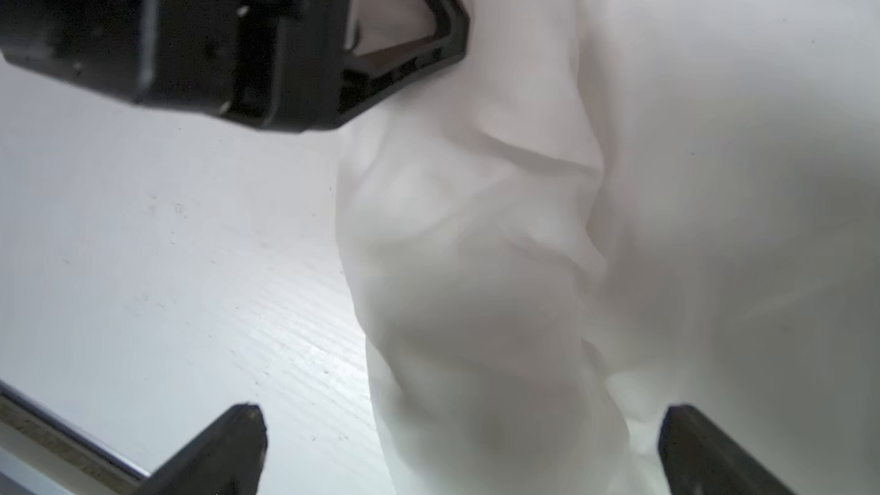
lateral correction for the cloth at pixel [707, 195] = right
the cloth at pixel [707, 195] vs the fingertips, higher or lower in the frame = higher
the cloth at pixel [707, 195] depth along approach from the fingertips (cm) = 11.0
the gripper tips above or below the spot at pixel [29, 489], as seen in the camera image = above
